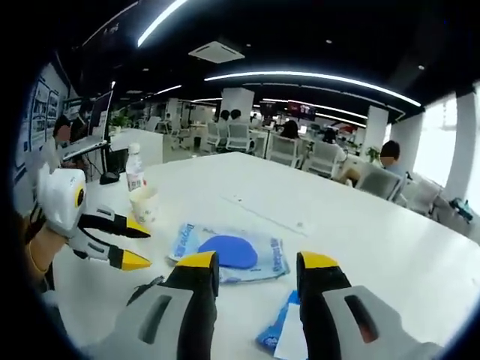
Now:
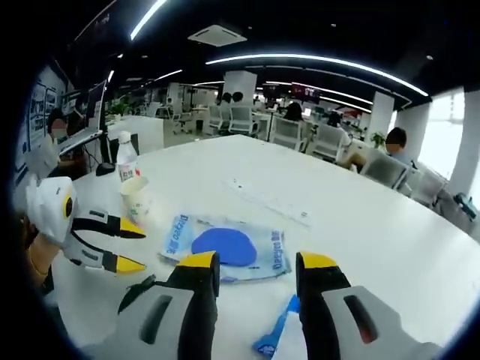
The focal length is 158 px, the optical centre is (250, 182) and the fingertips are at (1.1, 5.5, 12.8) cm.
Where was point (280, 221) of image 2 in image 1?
[278, 230]
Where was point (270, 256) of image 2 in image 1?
[270, 259]
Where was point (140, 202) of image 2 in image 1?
[148, 209]
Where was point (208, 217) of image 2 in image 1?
[212, 226]
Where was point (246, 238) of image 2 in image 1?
[248, 244]
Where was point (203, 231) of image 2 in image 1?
[208, 238]
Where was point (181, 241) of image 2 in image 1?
[188, 247]
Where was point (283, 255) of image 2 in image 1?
[282, 259]
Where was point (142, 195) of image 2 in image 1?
[149, 203]
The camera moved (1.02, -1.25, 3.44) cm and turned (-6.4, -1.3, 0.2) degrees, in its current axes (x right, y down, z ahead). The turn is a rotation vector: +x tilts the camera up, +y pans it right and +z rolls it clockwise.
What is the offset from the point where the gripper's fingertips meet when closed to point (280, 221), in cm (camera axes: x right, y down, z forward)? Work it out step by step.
Same point in image 1: (278, 230)
Lens distortion: too large to triangulate
Estimated depth ~ 35.5 cm
Right of the camera ~ 6.8 cm
Down from the camera ~ 9.2 cm
From the fingertips = (right, down, depth) - fingertips = (6.8, 9.2, 35.5) - (1.1, 5.5, 12.8) = (5.7, 3.7, 22.7) cm
Between the fingers? no
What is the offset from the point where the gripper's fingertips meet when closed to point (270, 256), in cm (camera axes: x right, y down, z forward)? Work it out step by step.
Same point in image 1: (270, 259)
Lens distortion: too large to triangulate
Estimated depth ~ 24.5 cm
Right of the camera ~ 3.3 cm
Down from the camera ~ 12.5 cm
From the fingertips = (right, down, depth) - fingertips = (3.3, 12.5, 24.5) - (1.1, 5.5, 12.8) = (2.2, 7.0, 11.7) cm
Between the fingers? no
